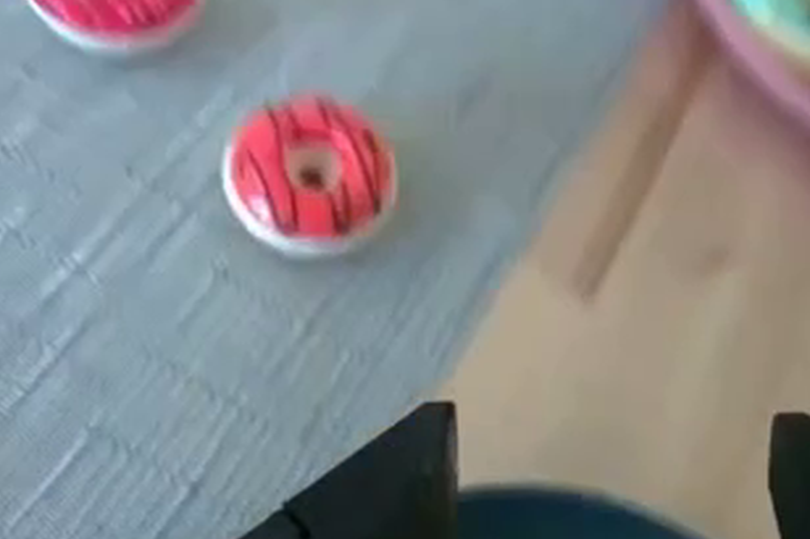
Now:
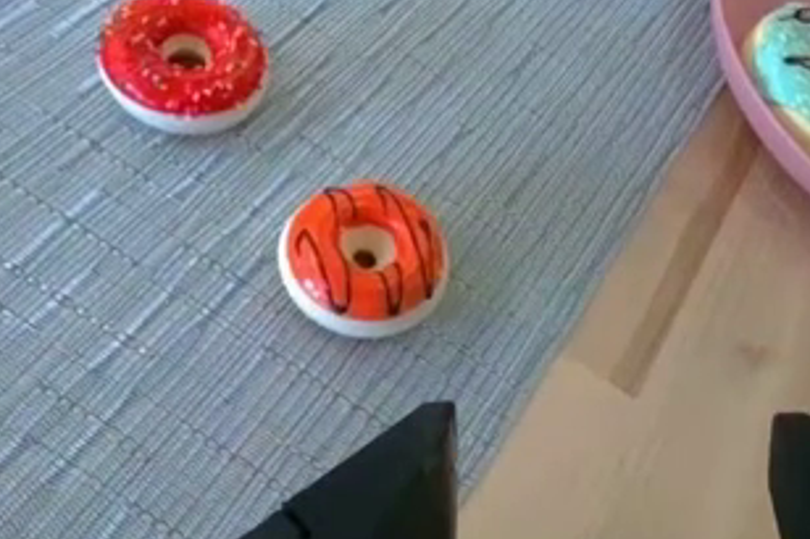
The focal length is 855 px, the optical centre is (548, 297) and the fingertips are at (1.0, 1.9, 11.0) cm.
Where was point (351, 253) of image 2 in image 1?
[296, 174]
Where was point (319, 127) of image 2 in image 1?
[261, 42]
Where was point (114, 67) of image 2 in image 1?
out of view
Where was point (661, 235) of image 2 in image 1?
[617, 141]
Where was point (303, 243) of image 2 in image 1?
[247, 165]
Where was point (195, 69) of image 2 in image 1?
out of view
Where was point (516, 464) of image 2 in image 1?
[476, 372]
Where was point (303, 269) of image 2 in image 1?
[248, 191]
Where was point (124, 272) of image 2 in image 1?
[68, 199]
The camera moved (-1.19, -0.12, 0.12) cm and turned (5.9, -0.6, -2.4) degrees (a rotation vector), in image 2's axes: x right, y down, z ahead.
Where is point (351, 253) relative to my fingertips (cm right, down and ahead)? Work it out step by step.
In image 1: (296, 174)
Lens distortion: small
Corrected for the turn = (296, 174) rotated by (-5.9, 0.6, 2.4) degrees = (312, 253)
Parallax in x = 312 − 351 = -39 px
Pixels from centre = 312 − 548 = -236 px
Depth = (focal length × move right − pixels from centre × move ahead) ÷ parallax = (855 × (-1.19) − (-236) × 0.12) ÷ (-39) = (-1017.45 − (-28.32)) ÷ (-39) = -989.13 ÷ (-39) = 25.4 cm
Right of the camera = (x − centre x) × depth ÷ focal length = (351 − 548) × 25.4 ÷ 855 = -5.9 cm
Down from the camera = (y − centre y) × depth ÷ focal length = (253 − 297) × 25.4 ÷ 855 = -1.3 cm
Offset = (right, down, depth) − fingertips = (-5.9, -1.3, 25.4) − (1.0, 1.9, 11.0) = (-6.9, -3.2, 14.4) cm
Between the fingers? no
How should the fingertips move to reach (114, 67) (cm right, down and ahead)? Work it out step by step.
In image 1: out of view, so can't triangulate
Depth by eye ≈ 25.8 cm
Right of the camera = (x − centre x) × depth ÷ focal length = (114 − 548) × 25.8 ÷ 855 = -13.1 cm
Down from the camera = (y − centre y) × depth ÷ focal length = (67 − 297) × 25.8 ÷ 855 = -6.9 cm
Offset = (right, down, depth) − fingertips = (-13.1, -6.9, 25.8) − (1.0, 1.9, 11.0) = (-14.1, -8.8, 14.8) cm
Between the fingers? no
